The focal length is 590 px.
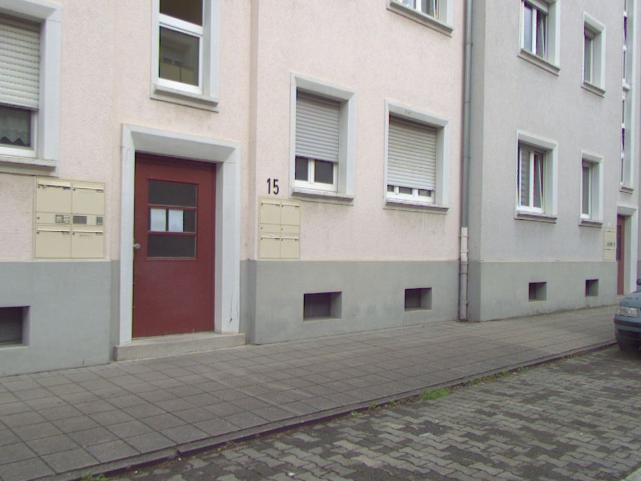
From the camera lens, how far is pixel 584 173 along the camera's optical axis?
47.7ft

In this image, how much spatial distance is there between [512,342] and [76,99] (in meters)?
6.75

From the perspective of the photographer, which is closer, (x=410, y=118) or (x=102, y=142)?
(x=102, y=142)

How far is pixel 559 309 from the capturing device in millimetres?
13363

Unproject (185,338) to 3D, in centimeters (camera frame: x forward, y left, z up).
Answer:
(706, 164, -114)

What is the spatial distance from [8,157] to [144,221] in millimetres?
1714

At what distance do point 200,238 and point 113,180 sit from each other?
4.77 feet

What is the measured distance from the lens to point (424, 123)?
10.8 metres

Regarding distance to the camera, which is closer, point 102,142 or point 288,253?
point 102,142

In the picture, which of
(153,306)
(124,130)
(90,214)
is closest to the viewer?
(90,214)

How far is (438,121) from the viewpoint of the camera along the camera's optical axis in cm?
1083

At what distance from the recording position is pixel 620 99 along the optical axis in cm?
1603

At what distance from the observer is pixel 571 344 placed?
9271 mm

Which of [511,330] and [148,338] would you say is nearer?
[148,338]

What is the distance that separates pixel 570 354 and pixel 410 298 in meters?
2.82

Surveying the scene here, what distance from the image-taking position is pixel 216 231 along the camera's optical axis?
7602mm

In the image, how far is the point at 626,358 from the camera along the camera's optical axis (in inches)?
350

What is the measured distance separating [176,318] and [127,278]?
987 millimetres

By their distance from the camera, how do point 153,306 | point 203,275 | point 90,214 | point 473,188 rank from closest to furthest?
point 90,214 < point 153,306 < point 203,275 < point 473,188

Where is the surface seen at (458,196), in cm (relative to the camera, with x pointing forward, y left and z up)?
(1132, -249, 78)

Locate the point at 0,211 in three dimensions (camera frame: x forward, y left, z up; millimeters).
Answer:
(5364, 3057, 264)

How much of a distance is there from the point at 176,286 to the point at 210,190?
50.5 inches

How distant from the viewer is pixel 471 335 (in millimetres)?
9396
